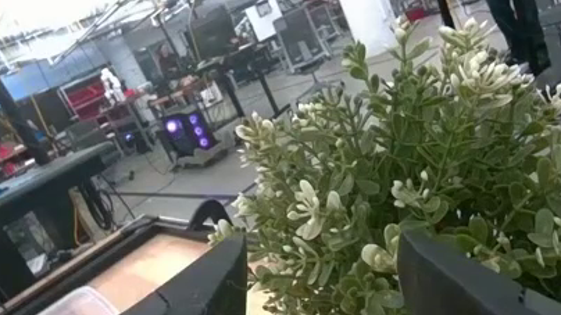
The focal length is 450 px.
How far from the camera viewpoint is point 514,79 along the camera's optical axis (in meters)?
0.128

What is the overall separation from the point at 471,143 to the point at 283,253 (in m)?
0.067

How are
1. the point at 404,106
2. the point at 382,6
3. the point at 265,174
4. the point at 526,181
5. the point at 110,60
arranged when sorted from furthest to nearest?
1. the point at 110,60
2. the point at 382,6
3. the point at 265,174
4. the point at 404,106
5. the point at 526,181

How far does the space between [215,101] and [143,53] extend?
943 millimetres

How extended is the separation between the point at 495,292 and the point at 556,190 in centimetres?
6.7

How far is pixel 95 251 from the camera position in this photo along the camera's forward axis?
2.653ft

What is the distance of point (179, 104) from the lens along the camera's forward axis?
5.060 meters

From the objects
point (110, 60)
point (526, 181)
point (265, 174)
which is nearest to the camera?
point (526, 181)

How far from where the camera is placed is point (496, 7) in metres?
2.633

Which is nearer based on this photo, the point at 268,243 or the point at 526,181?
the point at 526,181

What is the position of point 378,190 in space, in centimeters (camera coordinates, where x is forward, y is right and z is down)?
(14.1, 3.1, 1.1)

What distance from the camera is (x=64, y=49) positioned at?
4.657 meters

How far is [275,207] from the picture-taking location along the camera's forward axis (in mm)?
157

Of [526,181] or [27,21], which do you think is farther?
[27,21]

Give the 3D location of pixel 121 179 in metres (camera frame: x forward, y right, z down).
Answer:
(5.167, -1.832, 0.258)

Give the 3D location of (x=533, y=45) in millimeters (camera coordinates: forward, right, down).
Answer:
(2624, 1474, -654)

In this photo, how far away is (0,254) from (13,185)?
211 mm

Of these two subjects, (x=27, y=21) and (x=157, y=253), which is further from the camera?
(x=27, y=21)

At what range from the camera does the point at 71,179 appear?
1215 mm

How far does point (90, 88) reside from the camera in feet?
15.825

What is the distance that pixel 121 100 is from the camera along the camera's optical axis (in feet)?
16.270

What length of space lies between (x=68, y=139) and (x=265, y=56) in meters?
2.294
